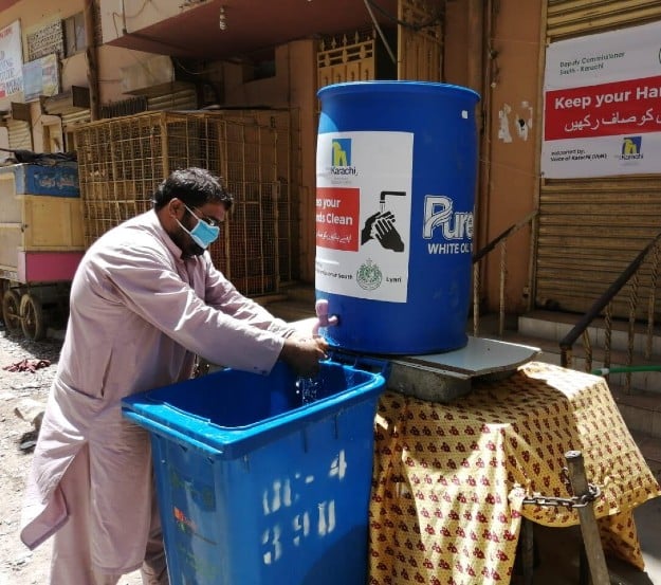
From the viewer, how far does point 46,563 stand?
2871 mm

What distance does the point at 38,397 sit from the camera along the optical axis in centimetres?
548

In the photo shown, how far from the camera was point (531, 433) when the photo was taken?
69.7 inches

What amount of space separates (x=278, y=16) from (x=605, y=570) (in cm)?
617

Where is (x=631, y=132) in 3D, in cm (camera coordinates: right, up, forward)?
(238, 126, 448)

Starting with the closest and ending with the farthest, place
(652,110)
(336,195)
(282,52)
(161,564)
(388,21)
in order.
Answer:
(336,195) → (161,564) → (652,110) → (388,21) → (282,52)

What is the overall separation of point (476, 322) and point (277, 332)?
2741 millimetres

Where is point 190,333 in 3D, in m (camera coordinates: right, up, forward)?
(-0.44, -0.13, 1.77)

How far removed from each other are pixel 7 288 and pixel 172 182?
762 cm

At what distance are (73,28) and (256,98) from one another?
17.4ft

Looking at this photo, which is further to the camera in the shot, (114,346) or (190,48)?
(190,48)

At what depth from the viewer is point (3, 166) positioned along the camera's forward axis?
741 cm

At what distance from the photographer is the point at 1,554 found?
2.96 metres

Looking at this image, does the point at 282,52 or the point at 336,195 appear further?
the point at 282,52

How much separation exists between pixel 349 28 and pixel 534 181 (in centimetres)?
295

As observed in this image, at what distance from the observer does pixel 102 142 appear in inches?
291

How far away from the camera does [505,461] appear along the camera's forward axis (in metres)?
1.64

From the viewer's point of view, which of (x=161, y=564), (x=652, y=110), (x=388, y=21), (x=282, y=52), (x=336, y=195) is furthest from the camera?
(x=282, y=52)

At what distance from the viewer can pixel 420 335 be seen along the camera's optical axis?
1.90m

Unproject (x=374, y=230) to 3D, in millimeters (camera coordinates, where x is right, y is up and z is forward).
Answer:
(143, 201, 1828)

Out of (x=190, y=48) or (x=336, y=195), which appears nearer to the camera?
(x=336, y=195)

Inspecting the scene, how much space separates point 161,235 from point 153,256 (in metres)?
0.20

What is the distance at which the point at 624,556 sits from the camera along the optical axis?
225 centimetres
